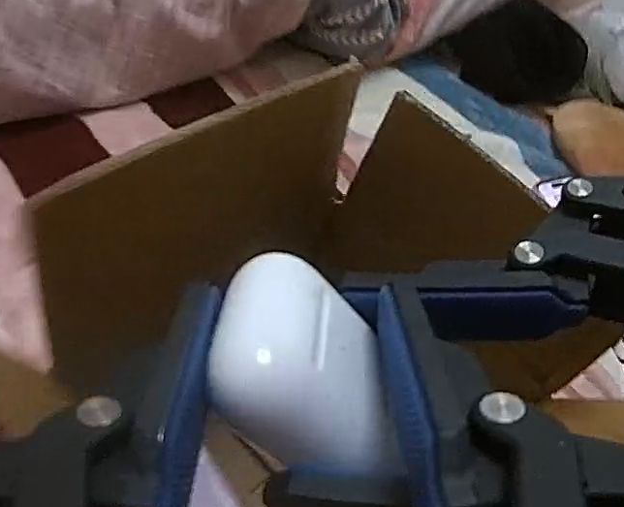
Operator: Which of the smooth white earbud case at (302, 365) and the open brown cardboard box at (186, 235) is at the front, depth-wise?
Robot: smooth white earbud case
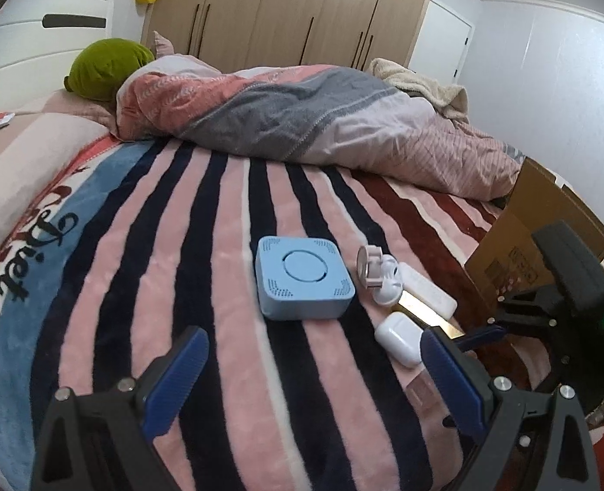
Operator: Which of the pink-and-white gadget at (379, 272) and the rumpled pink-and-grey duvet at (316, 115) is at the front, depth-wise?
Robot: pink-and-white gadget
